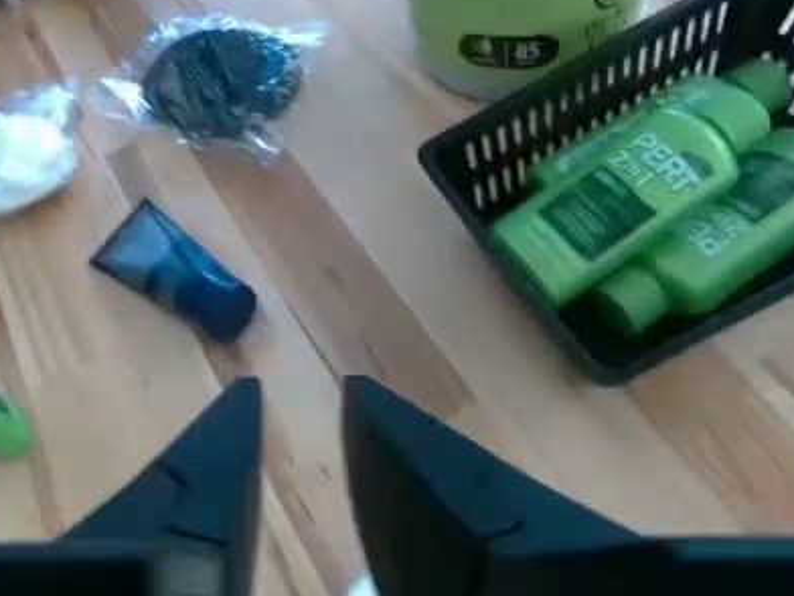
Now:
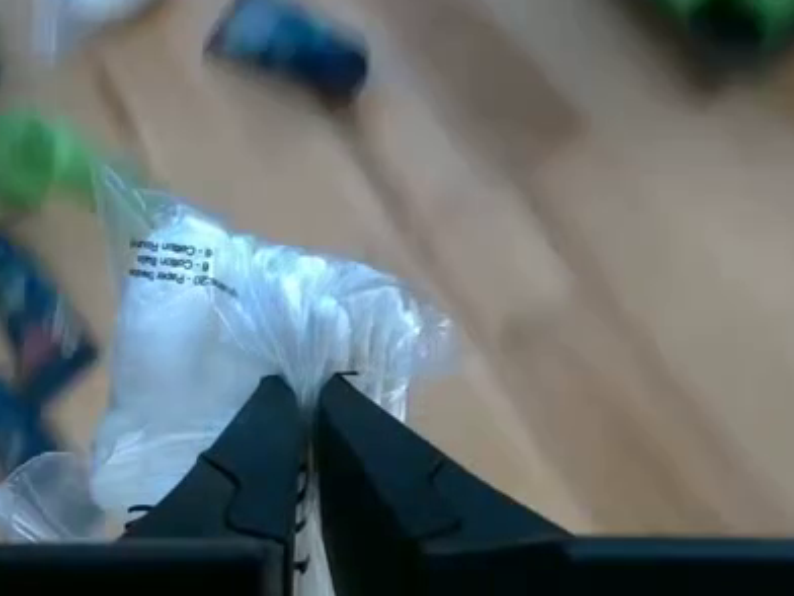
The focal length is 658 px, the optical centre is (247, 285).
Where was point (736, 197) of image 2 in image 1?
[614, 495]
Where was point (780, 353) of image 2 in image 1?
out of view
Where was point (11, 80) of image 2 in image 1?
out of view
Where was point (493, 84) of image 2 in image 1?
[378, 342]
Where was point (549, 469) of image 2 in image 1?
out of view
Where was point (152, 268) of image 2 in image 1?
out of view
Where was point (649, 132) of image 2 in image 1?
[529, 414]
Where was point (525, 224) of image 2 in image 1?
hidden
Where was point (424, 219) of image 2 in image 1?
[306, 483]
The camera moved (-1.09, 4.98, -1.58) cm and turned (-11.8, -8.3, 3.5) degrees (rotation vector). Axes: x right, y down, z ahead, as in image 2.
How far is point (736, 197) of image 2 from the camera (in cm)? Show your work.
In image 1: (614, 495)
Lens distortion: small
Without the rotation = (614, 495) rotated by (11.8, 8.3, -3.5) degrees = (741, 339)
Disparity in y = 339 - 197 = 142 px
Pixels from centre = 339 - 285 = 54 px
Depth = (focal length * move down - pixels from centre * move ahead) / disparity = (658 * 4.98 - 54 * (-1.58)) / 142 = (3276.84 - (-85.32)) / 142 = 3362.16 / 142 = 23.7 cm
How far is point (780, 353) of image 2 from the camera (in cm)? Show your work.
In image 1: out of view, so can't triangulate
Depth by eye ≈ 21.4 cm
